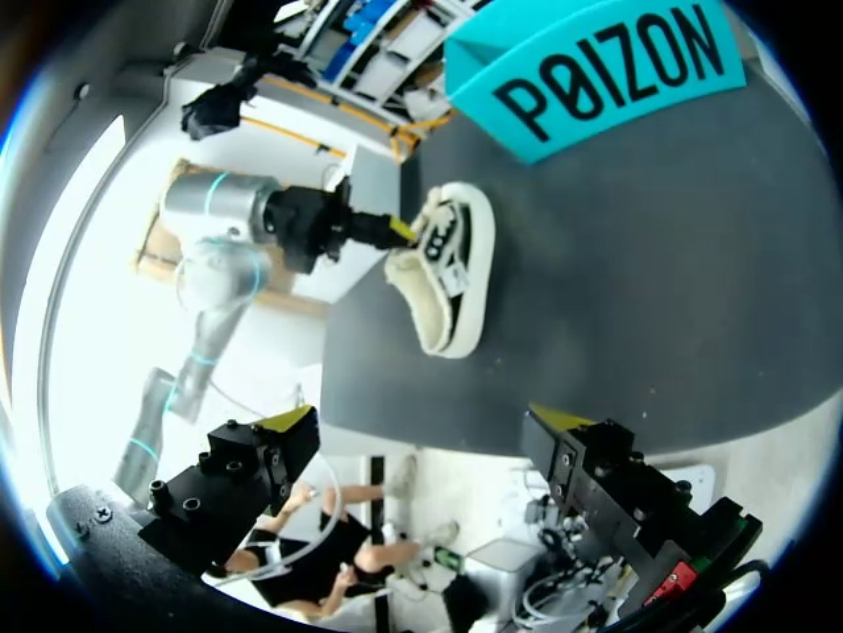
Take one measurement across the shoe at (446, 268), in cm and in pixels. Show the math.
Actual size ≈ 13.9 cm
Endpoints: (385, 260), (488, 275)
Size in the image = √((488 - 385)² + (275 - 260)²) = 104 px
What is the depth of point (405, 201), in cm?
60.8
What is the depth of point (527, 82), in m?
0.207
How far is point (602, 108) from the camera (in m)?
0.207
